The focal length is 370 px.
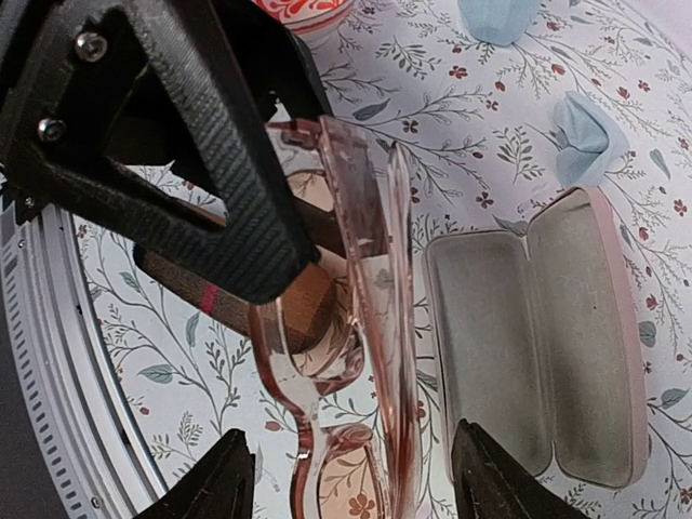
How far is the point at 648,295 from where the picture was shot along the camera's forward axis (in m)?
0.21

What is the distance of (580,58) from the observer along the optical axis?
0.29 metres

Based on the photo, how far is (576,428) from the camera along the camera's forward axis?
16.9 cm

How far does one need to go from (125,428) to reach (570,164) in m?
0.40

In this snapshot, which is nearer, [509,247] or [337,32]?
[509,247]

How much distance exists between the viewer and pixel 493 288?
22.9 centimetres

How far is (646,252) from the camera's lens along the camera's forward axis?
8.81 inches

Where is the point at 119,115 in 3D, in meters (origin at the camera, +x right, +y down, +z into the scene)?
(-0.053, -0.033, 0.070)

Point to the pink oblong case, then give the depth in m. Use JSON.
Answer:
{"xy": [541, 335], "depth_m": 0.211}

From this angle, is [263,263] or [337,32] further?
[337,32]

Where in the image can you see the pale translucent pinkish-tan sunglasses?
[373, 249]

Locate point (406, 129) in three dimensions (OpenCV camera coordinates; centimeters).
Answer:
(4.6, -10.1, 27.7)

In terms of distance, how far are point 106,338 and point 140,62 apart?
267 millimetres

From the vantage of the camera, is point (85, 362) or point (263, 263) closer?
point (263, 263)

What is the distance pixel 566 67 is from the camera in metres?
0.28

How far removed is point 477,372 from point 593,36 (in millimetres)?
379

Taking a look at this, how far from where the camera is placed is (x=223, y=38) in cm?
5.8

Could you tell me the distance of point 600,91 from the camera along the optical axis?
27.2 cm

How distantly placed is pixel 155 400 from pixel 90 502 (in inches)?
4.94
